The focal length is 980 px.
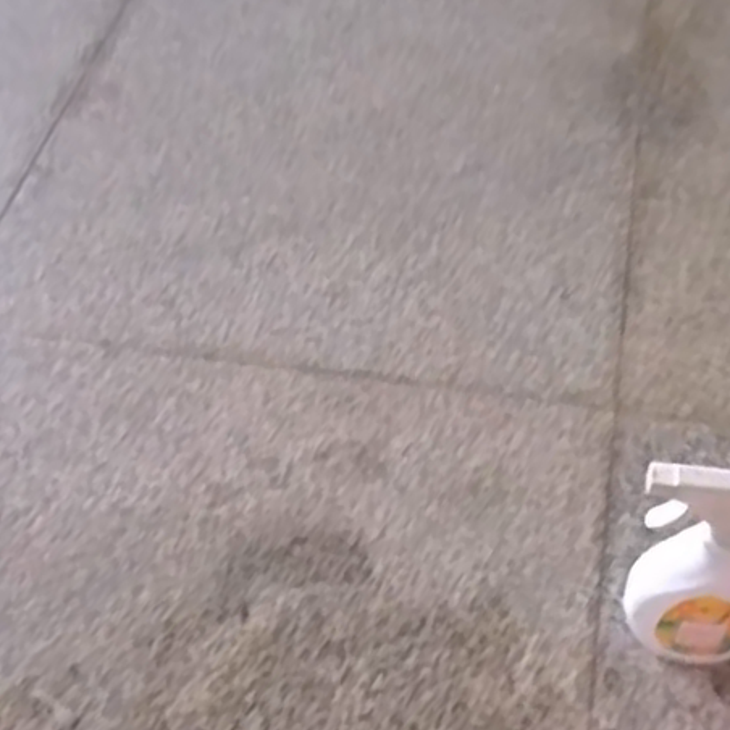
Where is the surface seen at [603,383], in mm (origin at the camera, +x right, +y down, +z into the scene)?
(197, 16, 812)

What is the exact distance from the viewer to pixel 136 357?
2.854ft

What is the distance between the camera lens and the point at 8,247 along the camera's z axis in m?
0.96

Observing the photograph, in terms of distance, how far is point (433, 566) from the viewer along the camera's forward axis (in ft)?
2.36

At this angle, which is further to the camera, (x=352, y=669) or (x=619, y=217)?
(x=619, y=217)

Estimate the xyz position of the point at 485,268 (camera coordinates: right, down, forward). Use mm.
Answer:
(110, -88, 906)

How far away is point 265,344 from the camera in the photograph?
86.9 cm

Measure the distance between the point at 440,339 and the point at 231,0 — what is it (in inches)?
23.33

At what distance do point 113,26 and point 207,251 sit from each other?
1.294 ft

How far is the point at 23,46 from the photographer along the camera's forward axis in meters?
1.17

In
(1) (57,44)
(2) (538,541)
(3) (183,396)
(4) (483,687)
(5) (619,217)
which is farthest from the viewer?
(1) (57,44)

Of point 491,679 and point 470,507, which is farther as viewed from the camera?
point 470,507

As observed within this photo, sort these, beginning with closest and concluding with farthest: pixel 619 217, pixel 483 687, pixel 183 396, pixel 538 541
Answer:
1. pixel 483 687
2. pixel 538 541
3. pixel 183 396
4. pixel 619 217

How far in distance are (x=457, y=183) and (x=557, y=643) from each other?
1.574 ft

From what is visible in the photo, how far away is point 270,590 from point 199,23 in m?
0.74

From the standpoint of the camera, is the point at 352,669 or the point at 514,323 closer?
the point at 352,669

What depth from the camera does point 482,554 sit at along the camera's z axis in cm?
72.0

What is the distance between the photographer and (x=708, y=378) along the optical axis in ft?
2.66

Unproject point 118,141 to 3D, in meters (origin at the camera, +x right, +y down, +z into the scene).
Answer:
(-0.256, -0.232, 1.041)

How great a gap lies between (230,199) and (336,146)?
0.420ft

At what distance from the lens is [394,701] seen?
2.159ft

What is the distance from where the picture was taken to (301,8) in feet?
3.94

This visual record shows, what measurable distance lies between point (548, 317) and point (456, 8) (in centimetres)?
49.3
